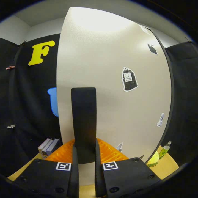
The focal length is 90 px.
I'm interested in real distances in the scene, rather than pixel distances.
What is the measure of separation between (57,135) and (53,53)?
0.875 m

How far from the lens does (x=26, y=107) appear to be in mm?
625

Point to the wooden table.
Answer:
(167, 167)

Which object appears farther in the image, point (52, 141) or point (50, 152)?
point (52, 141)

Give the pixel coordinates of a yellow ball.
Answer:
(153,159)

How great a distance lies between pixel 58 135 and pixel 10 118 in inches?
21.45

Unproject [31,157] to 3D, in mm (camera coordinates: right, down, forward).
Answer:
(-767, 802, 597)

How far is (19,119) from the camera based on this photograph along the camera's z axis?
23.64 inches

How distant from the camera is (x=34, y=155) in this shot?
24.81 inches

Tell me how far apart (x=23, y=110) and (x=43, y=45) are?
0.775 m

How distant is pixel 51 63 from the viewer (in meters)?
0.647

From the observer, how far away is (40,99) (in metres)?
0.654

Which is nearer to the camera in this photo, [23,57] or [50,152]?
[50,152]

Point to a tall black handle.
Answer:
[83,115]

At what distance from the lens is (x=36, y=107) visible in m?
0.651

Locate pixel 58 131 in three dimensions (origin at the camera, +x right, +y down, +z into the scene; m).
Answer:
(-0.357, 0.339, 0.700)

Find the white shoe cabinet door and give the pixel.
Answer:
(107, 68)

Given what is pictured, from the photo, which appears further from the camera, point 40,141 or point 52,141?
point 40,141

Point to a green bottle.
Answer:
(165,150)

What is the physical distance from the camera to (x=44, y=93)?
65.7 cm

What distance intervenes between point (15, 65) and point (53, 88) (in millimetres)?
583

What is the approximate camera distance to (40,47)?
2.016 ft
